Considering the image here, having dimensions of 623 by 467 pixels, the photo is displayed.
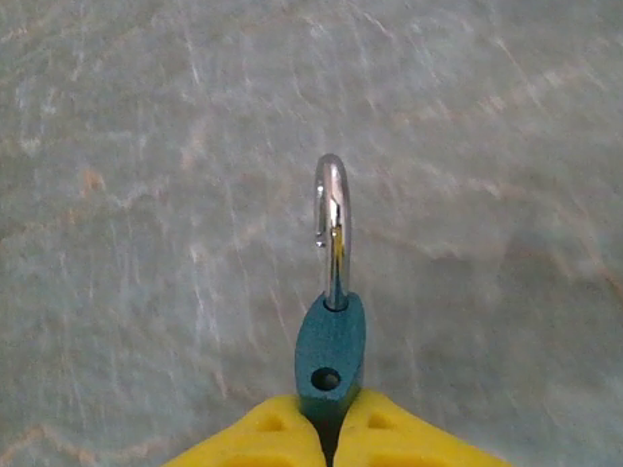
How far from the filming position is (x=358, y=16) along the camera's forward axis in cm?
17.5

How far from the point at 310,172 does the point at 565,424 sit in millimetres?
115

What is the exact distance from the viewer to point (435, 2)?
0.524 feet

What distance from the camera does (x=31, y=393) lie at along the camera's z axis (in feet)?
1.038

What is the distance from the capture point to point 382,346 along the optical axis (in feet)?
0.590

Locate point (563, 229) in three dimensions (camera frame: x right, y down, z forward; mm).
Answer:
(71, -1, 144)

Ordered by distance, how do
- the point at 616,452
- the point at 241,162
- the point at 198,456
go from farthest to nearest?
the point at 241,162 > the point at 616,452 > the point at 198,456

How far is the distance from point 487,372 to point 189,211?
0.450 ft

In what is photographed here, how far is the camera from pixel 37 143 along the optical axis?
0.957 feet

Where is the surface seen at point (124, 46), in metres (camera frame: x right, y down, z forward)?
(-0.086, -0.086, 0.244)

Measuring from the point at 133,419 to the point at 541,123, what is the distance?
0.228 m

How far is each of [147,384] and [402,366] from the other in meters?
0.137

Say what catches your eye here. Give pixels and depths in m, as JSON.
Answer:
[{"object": "padlock", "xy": [330, 345], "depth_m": 0.090}]

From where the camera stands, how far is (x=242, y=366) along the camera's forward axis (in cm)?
21.7

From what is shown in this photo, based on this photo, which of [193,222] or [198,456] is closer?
[198,456]

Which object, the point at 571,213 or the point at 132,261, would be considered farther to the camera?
the point at 132,261

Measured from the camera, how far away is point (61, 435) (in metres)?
0.302

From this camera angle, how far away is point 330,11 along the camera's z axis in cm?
18.1
